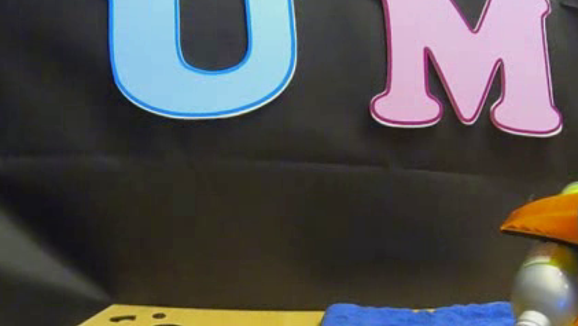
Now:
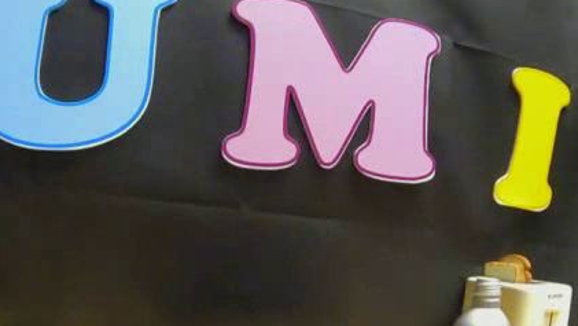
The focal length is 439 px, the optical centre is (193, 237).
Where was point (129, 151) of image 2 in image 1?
[279, 117]
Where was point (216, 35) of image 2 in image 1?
[349, 1]
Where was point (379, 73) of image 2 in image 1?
[502, 33]
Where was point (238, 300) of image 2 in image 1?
[394, 260]
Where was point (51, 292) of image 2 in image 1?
[209, 262]
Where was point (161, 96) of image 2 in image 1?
[306, 61]
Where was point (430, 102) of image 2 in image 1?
[550, 60]
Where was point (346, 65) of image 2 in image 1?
[473, 26]
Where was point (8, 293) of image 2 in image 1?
[161, 267]
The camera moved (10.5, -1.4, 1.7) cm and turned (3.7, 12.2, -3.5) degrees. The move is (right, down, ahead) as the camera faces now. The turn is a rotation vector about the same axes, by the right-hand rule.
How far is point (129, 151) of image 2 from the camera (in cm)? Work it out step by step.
In image 1: (279, 117)
Lens distortion: too large to triangulate
Depth ≈ 65.8 cm
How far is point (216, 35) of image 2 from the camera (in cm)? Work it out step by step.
In image 1: (349, 1)
Lens distortion: too large to triangulate
Depth ≈ 62.5 cm
